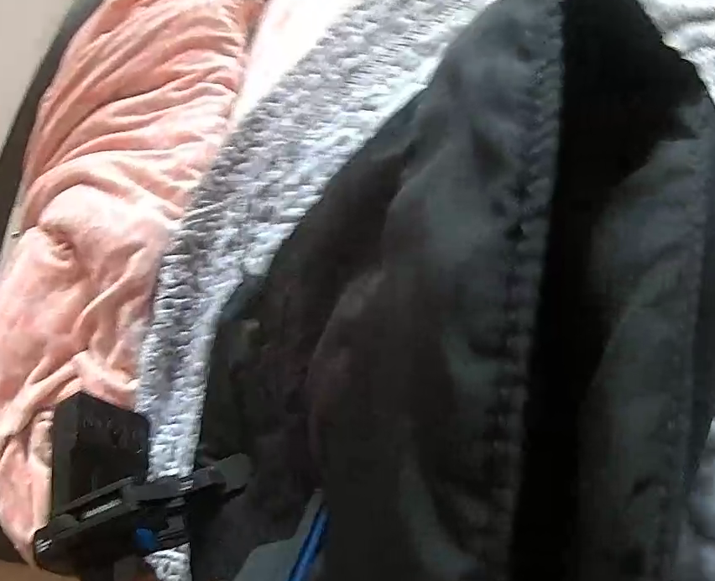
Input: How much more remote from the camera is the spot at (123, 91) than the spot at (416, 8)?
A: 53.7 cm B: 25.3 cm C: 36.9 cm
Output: A: 53.7 cm
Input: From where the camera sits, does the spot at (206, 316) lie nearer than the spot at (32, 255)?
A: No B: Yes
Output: B: Yes
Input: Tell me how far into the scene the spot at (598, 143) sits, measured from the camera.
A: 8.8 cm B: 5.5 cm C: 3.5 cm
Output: A: 8.8 cm
